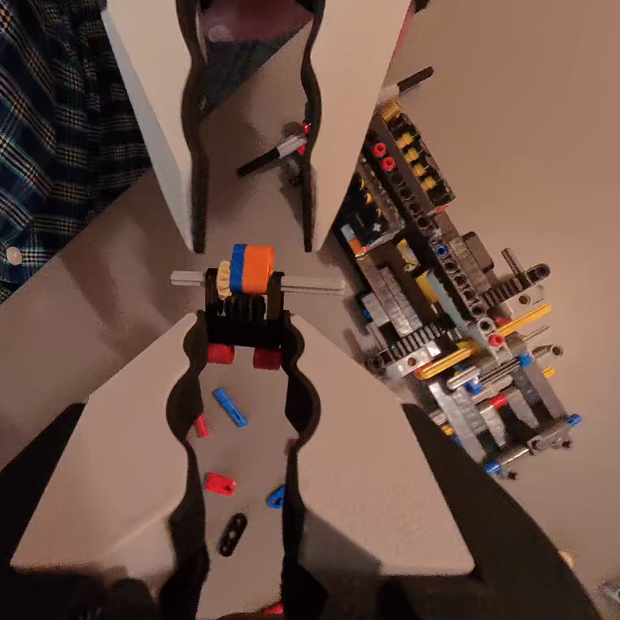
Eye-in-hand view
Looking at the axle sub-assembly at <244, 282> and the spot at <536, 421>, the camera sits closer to the axle sub-assembly at <244, 282>.
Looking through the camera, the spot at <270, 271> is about 0.136 meters away.
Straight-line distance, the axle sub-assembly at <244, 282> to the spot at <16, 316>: 0.166 meters.
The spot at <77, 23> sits 0.224 meters from the camera.
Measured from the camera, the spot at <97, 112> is 0.241 meters away.
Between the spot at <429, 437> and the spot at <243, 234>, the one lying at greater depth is the spot at <243, 234>.
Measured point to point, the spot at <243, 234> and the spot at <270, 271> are 0.113 meters apart.
